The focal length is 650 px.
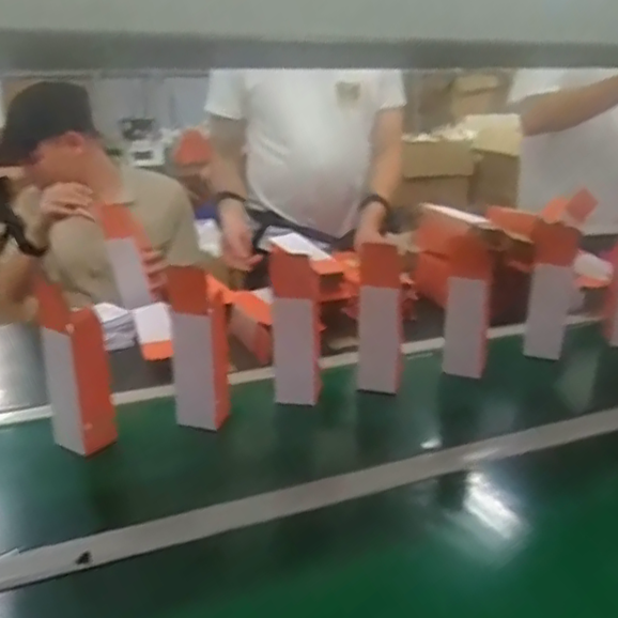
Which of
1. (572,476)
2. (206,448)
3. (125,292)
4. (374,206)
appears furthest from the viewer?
(572,476)

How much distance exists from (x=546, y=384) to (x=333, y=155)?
30.25 inches

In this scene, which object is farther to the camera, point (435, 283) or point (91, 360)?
point (435, 283)

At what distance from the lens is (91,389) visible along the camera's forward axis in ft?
2.817

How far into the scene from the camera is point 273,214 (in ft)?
5.127

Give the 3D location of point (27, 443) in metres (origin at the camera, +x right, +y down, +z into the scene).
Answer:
(-0.398, 0.189, 0.922)

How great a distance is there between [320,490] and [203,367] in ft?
0.822

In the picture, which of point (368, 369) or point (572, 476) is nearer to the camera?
point (368, 369)

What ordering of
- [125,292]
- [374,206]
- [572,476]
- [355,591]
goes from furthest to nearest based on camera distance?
[572,476]
[374,206]
[125,292]
[355,591]

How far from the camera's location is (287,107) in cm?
145.6

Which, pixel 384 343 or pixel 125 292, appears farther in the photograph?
pixel 125 292

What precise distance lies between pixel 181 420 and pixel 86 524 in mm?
192

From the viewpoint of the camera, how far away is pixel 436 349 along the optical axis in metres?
1.135

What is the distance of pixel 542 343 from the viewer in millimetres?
1162

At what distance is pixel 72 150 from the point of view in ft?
4.657

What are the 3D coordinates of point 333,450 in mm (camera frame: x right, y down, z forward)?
(40, 237, 1094)

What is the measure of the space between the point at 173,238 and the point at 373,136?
535mm

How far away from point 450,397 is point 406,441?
0.398 metres

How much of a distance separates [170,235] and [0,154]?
411 mm

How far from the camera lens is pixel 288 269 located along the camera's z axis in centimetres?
95.1

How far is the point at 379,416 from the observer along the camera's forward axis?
107.4cm

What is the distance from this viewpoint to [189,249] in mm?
1546

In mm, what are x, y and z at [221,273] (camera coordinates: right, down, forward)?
(-213, -88, 1599)
